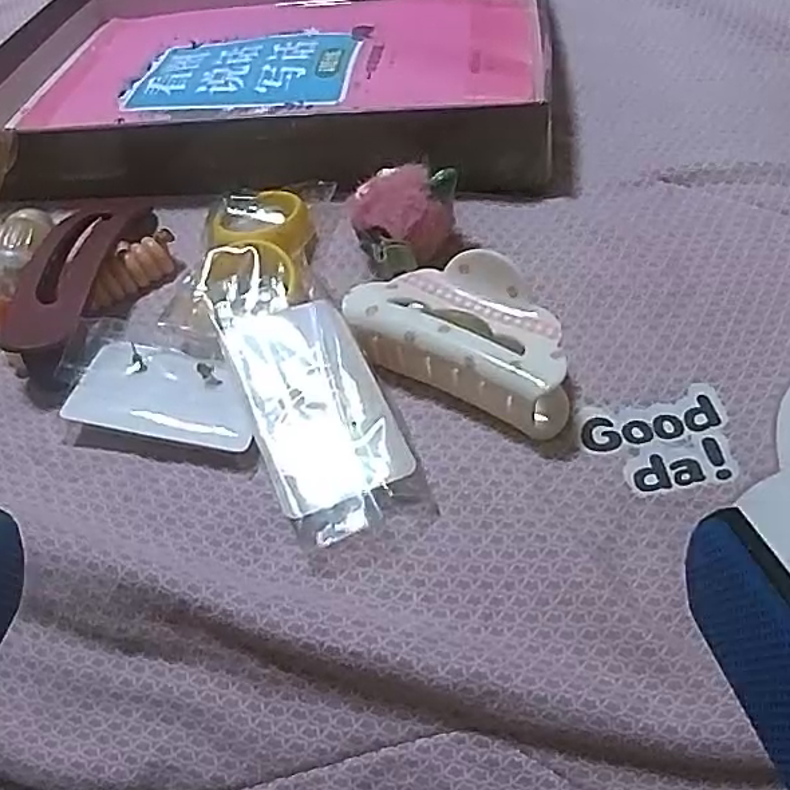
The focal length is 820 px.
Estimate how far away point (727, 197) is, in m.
0.309
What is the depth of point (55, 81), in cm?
48.0
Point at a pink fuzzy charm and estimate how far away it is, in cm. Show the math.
Pixel: (402, 209)
Edges: (355, 232), (452, 206)
Apparent span = √((452 - 355)² + (232 - 206)²) = 100 px
Real span ≈ 3.5 cm
Distance from the camera = focal length × real span / apparent span = 820 × 3.5 / 100 = 28.7 cm
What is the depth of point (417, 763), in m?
0.187
